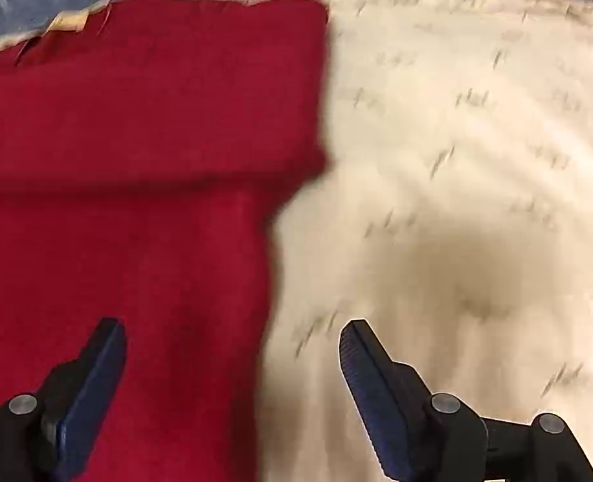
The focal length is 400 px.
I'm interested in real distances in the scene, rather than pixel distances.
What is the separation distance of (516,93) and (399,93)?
3.00 inches

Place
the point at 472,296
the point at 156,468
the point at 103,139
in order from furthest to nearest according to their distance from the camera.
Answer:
1. the point at 103,139
2. the point at 472,296
3. the point at 156,468

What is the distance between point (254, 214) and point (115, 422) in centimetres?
10.1

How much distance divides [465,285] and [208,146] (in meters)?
0.123

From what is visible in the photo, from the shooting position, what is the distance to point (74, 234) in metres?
0.169

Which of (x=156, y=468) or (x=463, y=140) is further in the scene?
(x=463, y=140)

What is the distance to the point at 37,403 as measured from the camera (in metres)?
0.065

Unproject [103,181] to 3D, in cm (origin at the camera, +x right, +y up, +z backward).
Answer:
(-9.0, 2.8, -17.1)

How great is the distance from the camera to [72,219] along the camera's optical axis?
172mm

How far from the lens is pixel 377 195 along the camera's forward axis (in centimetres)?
17.4

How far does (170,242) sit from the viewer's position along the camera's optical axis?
16.1 cm

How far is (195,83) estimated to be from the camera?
189mm

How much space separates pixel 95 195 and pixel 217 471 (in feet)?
0.454

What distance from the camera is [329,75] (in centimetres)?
21.5

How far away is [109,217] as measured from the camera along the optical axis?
0.562ft

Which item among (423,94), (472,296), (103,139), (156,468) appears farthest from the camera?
(423,94)

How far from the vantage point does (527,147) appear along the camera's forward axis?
182 mm

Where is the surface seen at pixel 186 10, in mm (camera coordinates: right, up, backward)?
(-77, 172, -253)

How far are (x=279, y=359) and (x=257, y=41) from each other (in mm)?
168

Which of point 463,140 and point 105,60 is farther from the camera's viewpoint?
point 105,60

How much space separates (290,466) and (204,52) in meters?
0.210

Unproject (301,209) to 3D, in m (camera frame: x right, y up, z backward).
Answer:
(0.002, 0.014, -0.176)

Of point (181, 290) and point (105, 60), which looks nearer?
point (181, 290)
